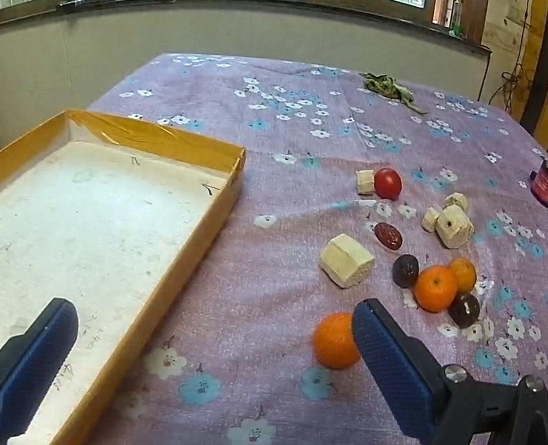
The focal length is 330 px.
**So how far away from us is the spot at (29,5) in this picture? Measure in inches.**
41.5 in

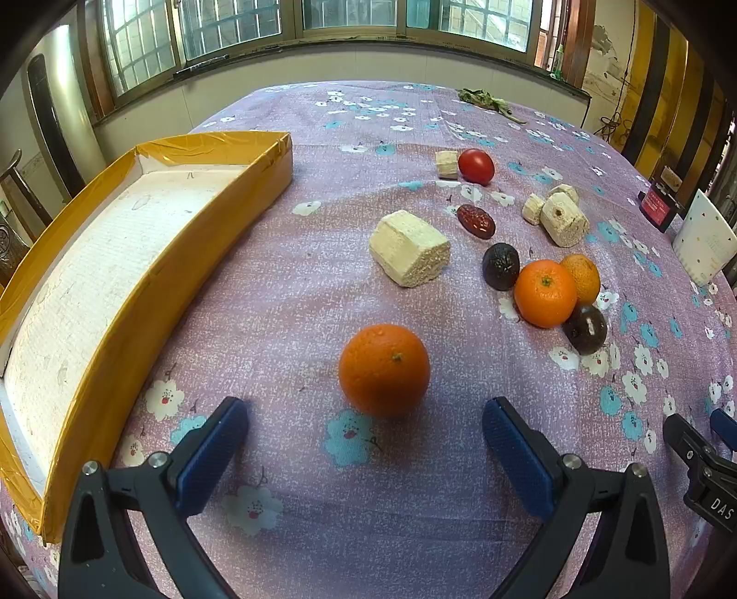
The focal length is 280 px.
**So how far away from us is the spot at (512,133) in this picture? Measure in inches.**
12.0 in

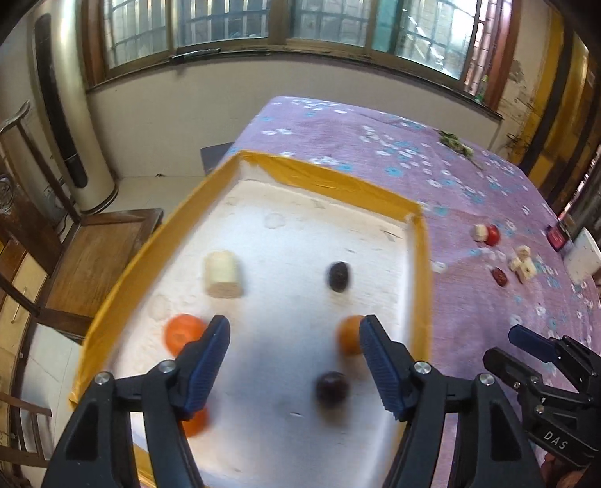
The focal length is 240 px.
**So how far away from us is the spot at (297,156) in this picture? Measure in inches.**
14.3 in

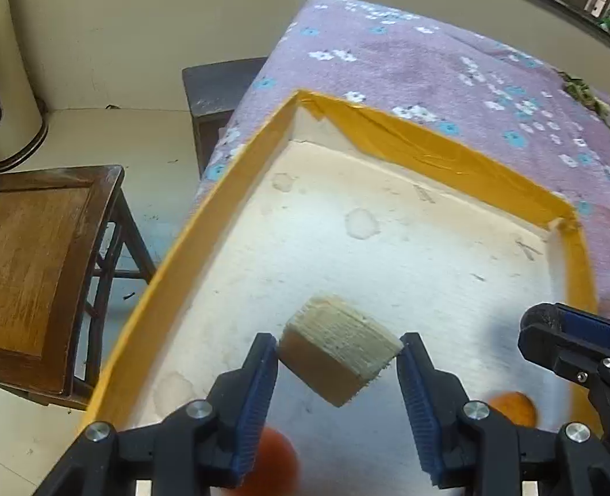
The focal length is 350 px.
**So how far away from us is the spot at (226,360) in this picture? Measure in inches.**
6.2 in

